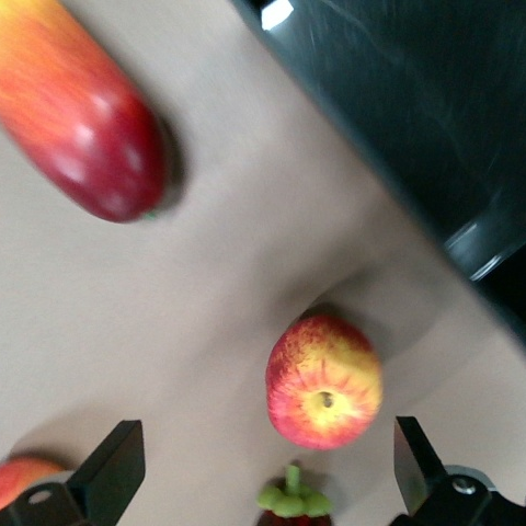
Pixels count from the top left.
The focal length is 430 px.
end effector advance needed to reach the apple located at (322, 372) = 6.5 centimeters
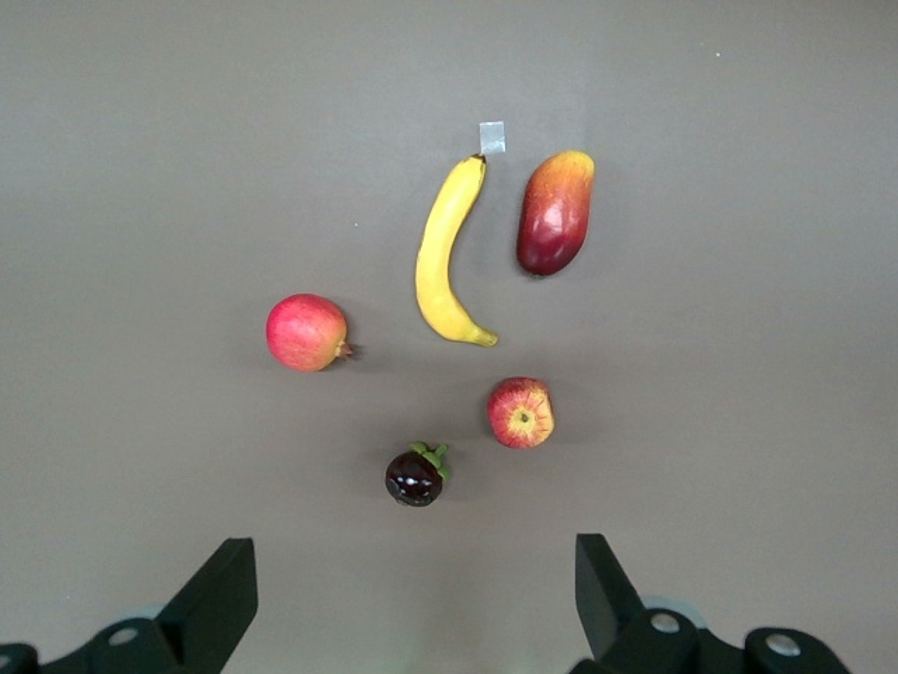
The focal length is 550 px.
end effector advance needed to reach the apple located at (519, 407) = 36.4 centimeters
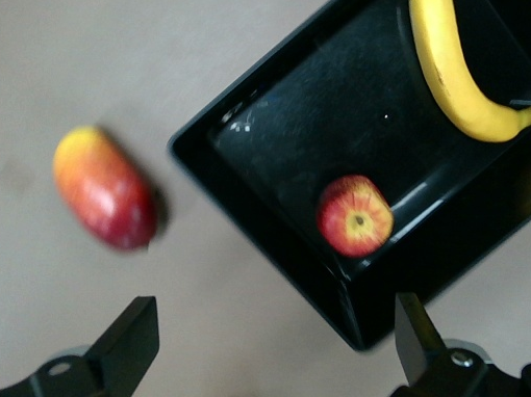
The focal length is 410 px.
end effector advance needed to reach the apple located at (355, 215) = 19.0 centimeters
